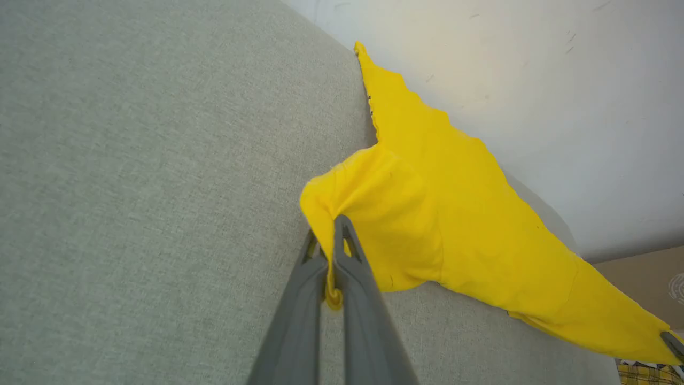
### between point (465, 45) and point (188, 357) which is further from camera
point (465, 45)

### How far into the scene is point (355, 118), counting from the camera?
about 30.4 cm

### How far does point (465, 45) sit from point (388, 57)?
about 14.5 cm

### Okay, point (239, 214) versus point (440, 269): which one's closer to the camera?
point (239, 214)

